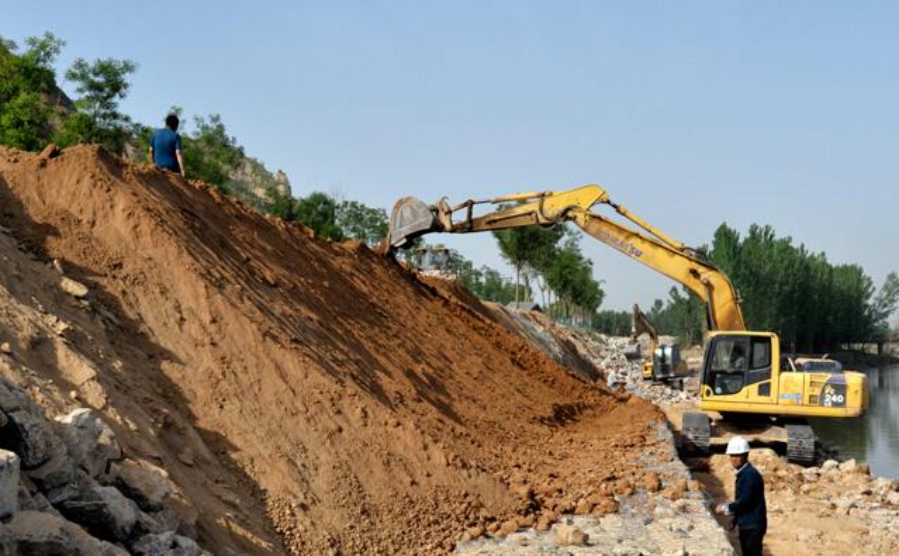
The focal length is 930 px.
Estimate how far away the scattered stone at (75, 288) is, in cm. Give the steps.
Opposite edges: (59, 281), (88, 295)
True size ≈ 32.6 cm
Apparent size = sqrt((88 - 59)^2 + (295 - 281)^2) = 32 px
Distance from the camera = focal length * true size / apparent size = 930 * 32.6 / 32 = 947.4 cm
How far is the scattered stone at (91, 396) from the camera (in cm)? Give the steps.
Opposite edges: (83, 383), (105, 407)
True size ≈ 28.1 cm
Apparent size = sqrt((105 - 83)^2 + (407 - 383)^2) = 33 px
Distance from the camera = focal length * true size / apparent size = 930 * 28.1 / 33 = 791.9 cm
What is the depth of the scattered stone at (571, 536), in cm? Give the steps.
Opposite edges: (553, 534), (588, 536)
True size ≈ 33.8 cm
Apparent size = sqrt((588 - 553)^2 + (536 - 534)^2) = 35 px
Distance from the camera = focal length * true size / apparent size = 930 * 33.8 / 35 = 898.1 cm
